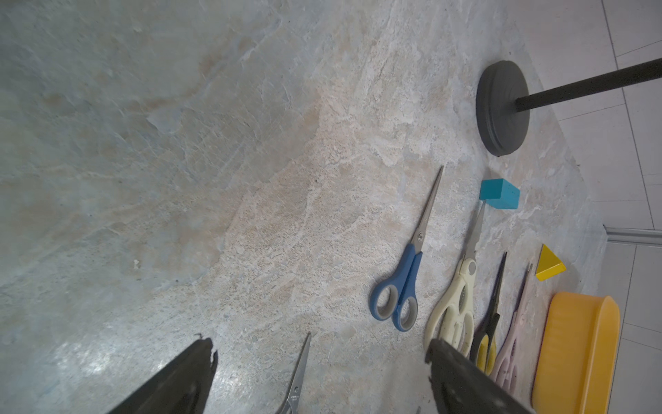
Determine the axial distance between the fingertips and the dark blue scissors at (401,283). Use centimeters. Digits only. 11.1
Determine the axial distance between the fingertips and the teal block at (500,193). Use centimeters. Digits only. 20.3
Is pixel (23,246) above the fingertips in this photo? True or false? true
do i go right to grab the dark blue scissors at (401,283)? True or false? true
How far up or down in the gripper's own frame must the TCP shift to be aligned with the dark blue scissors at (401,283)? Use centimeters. down by 6.8
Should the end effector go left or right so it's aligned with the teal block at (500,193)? right
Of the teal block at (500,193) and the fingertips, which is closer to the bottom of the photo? the fingertips
